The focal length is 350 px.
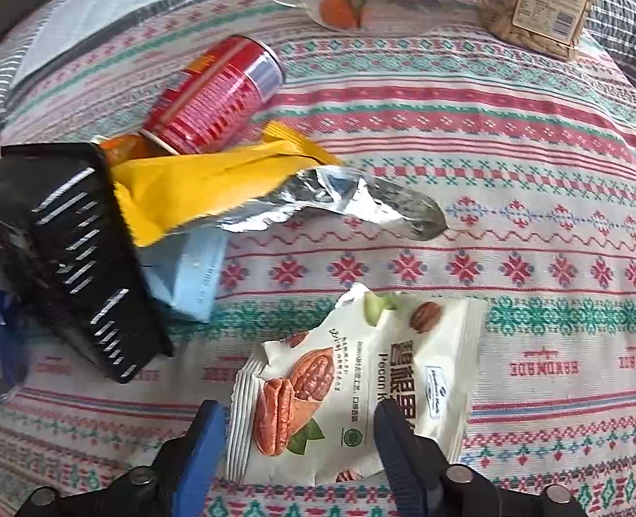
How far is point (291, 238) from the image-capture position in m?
0.176

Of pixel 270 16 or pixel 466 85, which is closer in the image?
pixel 466 85

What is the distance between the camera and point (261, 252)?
0.176 meters

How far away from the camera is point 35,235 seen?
0.287ft

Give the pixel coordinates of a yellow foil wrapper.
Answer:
[229,185]

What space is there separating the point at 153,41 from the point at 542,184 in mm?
382

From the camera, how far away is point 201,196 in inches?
4.33

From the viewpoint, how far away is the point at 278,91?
0.742 ft

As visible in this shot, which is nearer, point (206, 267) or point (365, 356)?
point (365, 356)

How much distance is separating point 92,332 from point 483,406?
0.167m

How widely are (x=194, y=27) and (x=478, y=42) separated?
0.269 m

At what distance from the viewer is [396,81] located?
21.7 cm

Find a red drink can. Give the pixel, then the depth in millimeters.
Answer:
[219,94], 177 millimeters

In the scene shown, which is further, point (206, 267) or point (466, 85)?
point (466, 85)

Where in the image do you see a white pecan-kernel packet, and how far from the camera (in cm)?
(355, 386), 12.0 cm

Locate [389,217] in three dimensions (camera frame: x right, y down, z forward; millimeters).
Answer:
(31, -18, 150)

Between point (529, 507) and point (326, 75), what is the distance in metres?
0.258

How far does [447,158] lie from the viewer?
0.608 feet

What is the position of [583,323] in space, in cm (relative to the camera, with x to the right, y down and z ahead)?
(13.4, 2.6, 13.8)

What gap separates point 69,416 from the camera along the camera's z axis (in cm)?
16.0
